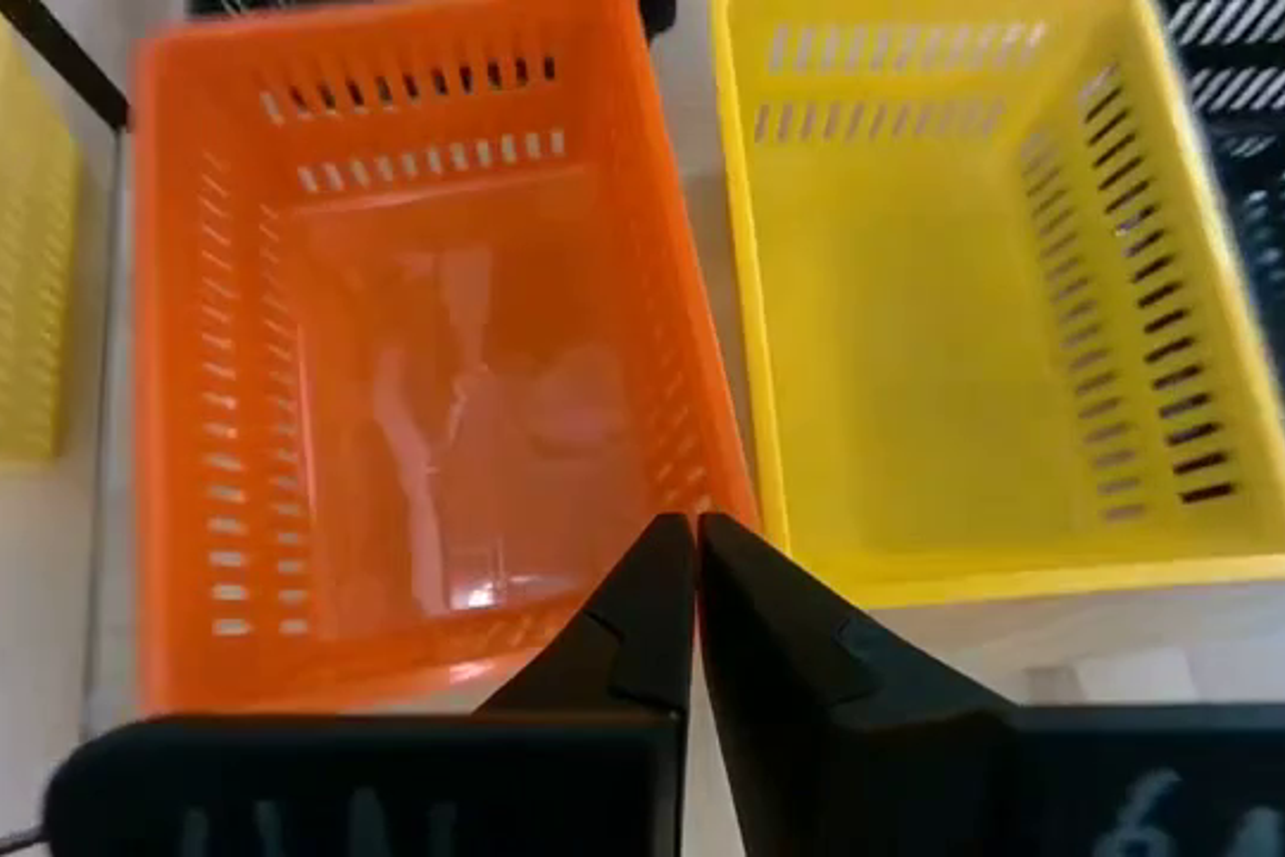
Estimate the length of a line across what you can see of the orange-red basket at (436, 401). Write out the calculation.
Real size ≈ 12.3 cm
Edges: (137, 358), (715, 350)
Size in the image = √((715 − 137)² + (358 − 350)²) = 578 px
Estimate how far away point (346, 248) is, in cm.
22.9
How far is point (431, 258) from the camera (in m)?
0.230
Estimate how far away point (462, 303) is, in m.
0.227
